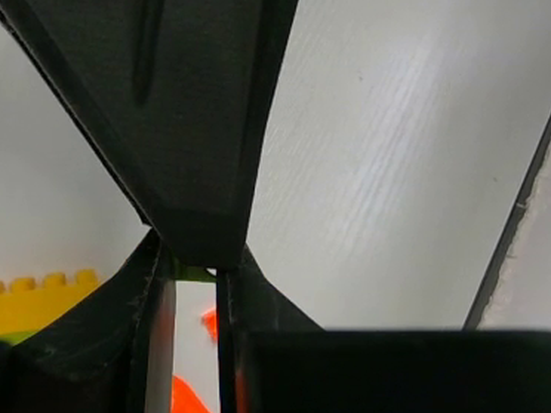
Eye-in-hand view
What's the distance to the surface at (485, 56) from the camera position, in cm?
It's 37.8 cm away.
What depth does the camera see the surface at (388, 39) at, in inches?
Looks like 14.2 in.
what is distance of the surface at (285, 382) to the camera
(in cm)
Roughly 3.3 cm from the viewpoint.
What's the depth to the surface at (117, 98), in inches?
Maybe 3.8 in.
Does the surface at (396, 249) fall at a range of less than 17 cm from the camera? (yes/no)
No
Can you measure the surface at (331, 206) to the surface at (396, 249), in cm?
Around 4.8 cm, point to point.
